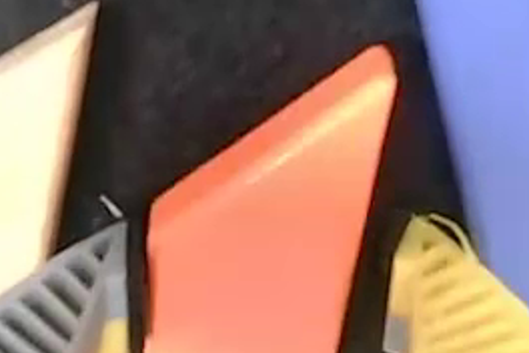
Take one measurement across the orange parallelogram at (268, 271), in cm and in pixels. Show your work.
Real size: about 2.4 cm
Endpoints: (147, 244), (348, 289)
Size in the image = sqrt((348 - 147)^2 + (289 - 244)^2) = 206 px
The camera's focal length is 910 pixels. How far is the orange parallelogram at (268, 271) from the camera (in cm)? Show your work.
Depth = focal length * real size / size in the image = 910 * 2.4 / 206 = 10.6 cm
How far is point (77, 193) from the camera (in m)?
0.112
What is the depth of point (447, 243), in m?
0.108
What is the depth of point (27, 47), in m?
0.100
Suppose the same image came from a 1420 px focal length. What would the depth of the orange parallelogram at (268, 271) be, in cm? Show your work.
Depth = focal length * real size / size in the image = 1420 * 2.4 / 206 = 16.5 cm
